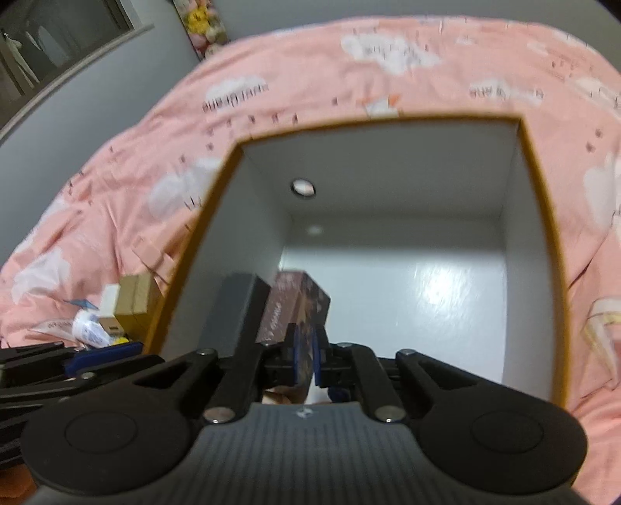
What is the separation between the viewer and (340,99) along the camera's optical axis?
420 millimetres

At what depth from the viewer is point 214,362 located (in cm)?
8.9

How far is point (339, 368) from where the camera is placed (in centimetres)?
9.4

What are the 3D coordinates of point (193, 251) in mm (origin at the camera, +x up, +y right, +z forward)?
(7, -77, 191)

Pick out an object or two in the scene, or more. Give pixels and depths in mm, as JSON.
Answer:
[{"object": "orange box", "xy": [543, 233], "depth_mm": 109}, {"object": "grey box", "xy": [236, 307], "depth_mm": 195}, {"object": "maroon box", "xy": [299, 303], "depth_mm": 202}]

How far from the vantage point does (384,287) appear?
23.7cm

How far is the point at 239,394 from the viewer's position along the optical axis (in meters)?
0.066

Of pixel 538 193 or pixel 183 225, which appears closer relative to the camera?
pixel 538 193

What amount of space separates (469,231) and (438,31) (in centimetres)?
78.7

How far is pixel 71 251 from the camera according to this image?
1.074 ft

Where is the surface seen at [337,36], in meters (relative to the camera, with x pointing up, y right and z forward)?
(0.541, 0.078, 0.541)

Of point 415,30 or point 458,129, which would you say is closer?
point 458,129

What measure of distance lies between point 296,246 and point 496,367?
0.706 ft

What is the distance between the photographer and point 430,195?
0.731 feet

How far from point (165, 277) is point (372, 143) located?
295 mm

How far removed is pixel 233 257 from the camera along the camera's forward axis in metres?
0.228

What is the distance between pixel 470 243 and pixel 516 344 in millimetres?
100

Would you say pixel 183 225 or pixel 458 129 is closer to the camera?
pixel 458 129
